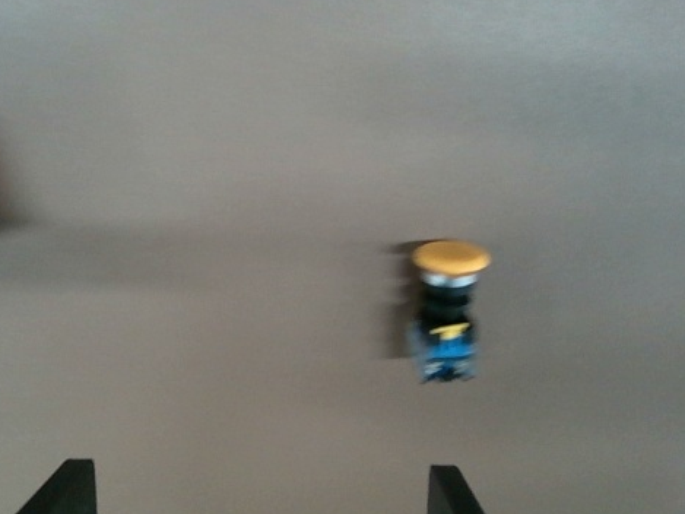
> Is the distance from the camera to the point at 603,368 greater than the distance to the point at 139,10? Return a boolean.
true
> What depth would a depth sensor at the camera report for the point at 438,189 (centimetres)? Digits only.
32.9
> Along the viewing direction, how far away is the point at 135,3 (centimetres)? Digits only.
27.1
